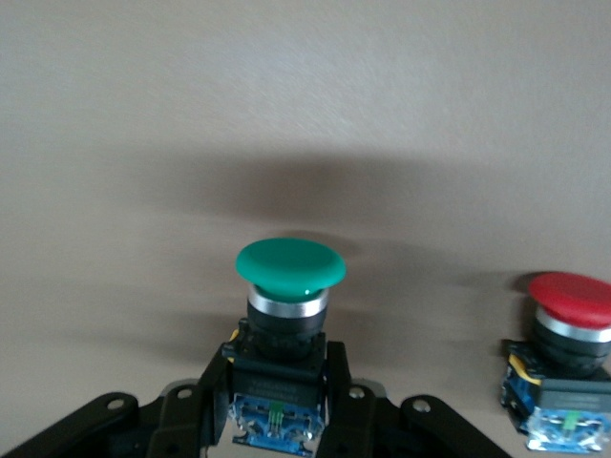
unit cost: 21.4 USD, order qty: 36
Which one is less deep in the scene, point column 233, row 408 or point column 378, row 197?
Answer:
Point column 233, row 408.
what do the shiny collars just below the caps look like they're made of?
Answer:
They look like silver-colored metal.
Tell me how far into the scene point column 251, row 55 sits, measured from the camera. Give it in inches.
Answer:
6.3in.
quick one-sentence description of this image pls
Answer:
A wrist-camera view of a black gripper holding a green mushroom-style push button, with a similar red one off to the right on a plain grayish-beige surface.
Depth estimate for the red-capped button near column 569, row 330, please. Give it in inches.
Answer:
6.1in.
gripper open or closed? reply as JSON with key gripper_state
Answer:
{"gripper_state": "closed"}
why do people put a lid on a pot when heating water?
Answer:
The lid traps heat and steam, so the water boils faster.
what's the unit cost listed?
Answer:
The unit cost is 21.4 USD.
